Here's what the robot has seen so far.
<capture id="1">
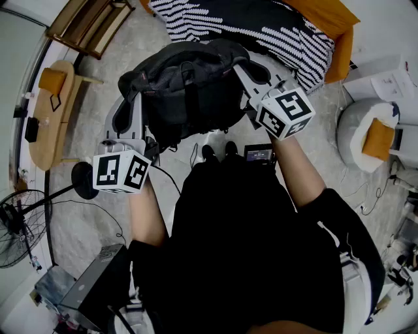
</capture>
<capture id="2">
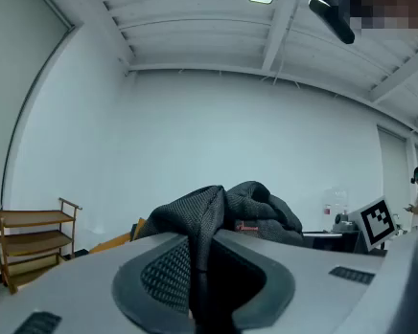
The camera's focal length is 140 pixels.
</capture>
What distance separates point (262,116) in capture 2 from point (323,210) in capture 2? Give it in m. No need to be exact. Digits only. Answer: 1.3
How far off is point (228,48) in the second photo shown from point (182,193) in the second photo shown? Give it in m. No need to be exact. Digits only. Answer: 1.7
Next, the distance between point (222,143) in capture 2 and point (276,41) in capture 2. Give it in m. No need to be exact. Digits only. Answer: 1.2
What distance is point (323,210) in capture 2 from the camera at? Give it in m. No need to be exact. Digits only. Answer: 1.4
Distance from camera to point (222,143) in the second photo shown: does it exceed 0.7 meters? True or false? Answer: true
